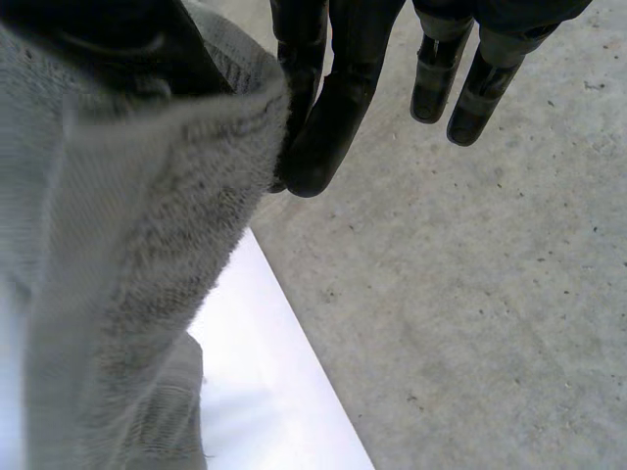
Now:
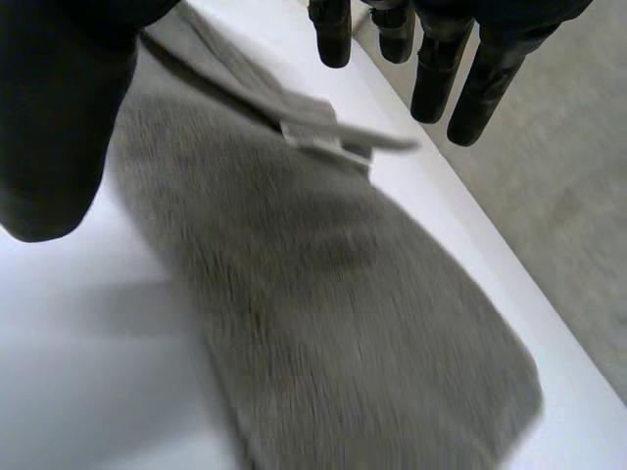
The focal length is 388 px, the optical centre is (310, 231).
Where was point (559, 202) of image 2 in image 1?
[290, 200]
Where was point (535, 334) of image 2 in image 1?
[238, 300]
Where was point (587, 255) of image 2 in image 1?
[305, 243]
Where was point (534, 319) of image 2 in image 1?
[246, 290]
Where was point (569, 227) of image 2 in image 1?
[295, 221]
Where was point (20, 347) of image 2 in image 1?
out of view
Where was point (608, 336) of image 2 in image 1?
[314, 308]
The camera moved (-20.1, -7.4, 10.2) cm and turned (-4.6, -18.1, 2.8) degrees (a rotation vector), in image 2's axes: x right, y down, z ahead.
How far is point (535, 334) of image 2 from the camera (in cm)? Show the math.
In image 1: (238, 300)
Lens distortion: small
With the camera's turn undone = (238, 300) rotated by (4.6, 18.1, -2.8) degrees = (364, 268)
Shift in x = 364 − 535 = -171 px
Pixels from centre = 364 − 310 = 54 px
Depth = (focal length × move right − pixels from centre × move ahead) / shift = (388 × (-20.1) − 54 × 10.2) / (-171) = (-7798.8 − 550.8) / (-171) = -8349.6 / (-171) = 48.8 cm
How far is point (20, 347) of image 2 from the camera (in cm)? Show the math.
In image 1: out of view, so can't triangulate
Depth ≈ 17.3 cm
